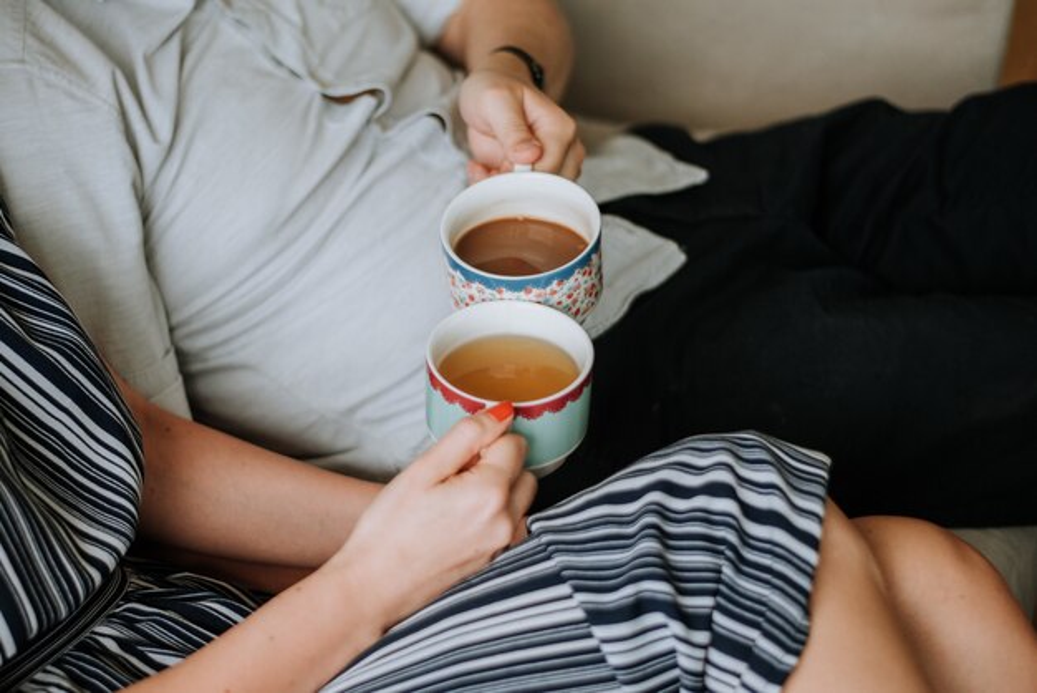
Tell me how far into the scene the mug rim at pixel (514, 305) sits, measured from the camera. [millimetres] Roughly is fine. 953
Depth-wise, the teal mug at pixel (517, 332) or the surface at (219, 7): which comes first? teal mug at pixel (517, 332)
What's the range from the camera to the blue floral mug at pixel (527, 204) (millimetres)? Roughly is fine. 1035
